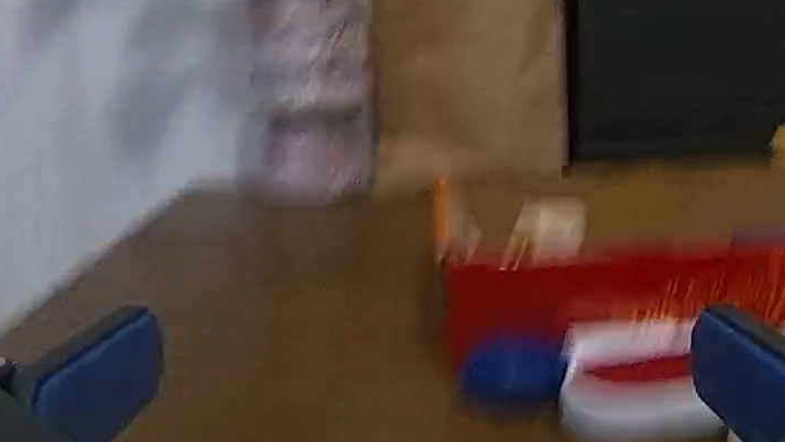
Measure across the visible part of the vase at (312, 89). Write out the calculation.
Physical size ≈ 12.5 cm
Opposite edges: (256, 90), (371, 89)
Apparent size = √((371 - 256)² + (90 - 89)²) = 115 px
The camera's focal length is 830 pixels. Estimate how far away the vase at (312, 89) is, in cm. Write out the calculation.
Distance from the camera = focal length · physical size / apparent size = 830 · 12.5 / 115 = 90.2 cm
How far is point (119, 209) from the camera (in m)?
1.01
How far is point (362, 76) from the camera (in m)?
0.90
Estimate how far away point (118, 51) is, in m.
0.98
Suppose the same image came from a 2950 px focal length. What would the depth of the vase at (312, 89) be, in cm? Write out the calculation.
Distance from the camera = focal length · physical size / apparent size = 2950 · 12.5 / 115 = 320.7 cm
